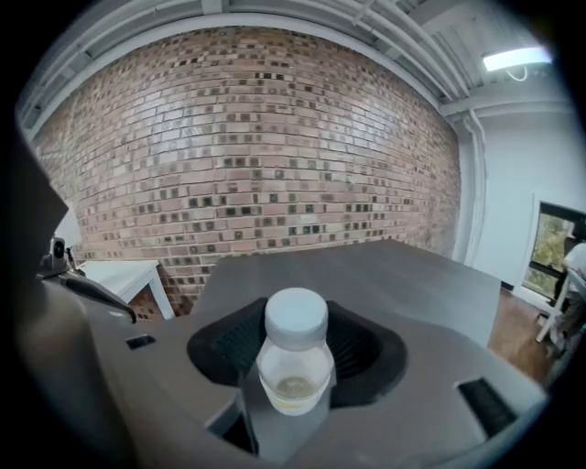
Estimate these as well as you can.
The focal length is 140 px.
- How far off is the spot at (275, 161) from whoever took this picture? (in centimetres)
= 65.0
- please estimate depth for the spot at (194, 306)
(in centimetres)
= 32.4
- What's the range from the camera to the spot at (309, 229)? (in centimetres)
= 77.4
